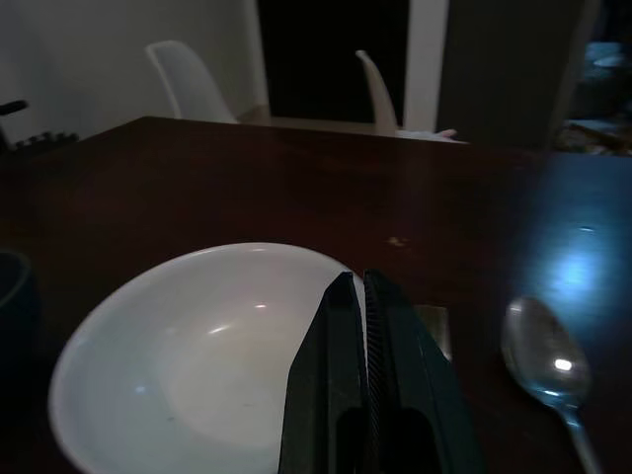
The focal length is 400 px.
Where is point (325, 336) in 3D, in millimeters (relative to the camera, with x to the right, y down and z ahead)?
(2, 20, 78)

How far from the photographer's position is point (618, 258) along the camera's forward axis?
33.5 centimetres

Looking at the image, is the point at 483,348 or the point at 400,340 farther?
the point at 483,348

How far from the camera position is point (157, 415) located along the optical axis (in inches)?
8.62

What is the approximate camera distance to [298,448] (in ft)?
0.198

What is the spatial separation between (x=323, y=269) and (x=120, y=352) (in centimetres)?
13.2

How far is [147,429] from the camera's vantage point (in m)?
0.208

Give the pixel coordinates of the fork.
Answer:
[434,326]

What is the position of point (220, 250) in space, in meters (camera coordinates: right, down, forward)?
(-0.068, 0.013, 0.285)

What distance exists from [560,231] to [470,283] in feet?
0.424

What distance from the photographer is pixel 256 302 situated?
11.08 inches

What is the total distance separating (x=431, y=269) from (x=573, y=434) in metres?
0.155

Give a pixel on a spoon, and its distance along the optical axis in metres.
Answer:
(547, 355), 0.230 metres

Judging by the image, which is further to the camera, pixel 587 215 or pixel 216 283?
pixel 587 215

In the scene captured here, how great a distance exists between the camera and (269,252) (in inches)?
11.09

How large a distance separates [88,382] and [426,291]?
23.1cm

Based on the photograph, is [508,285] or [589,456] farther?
[508,285]

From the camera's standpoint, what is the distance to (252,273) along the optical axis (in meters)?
0.284

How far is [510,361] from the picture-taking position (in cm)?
23.5
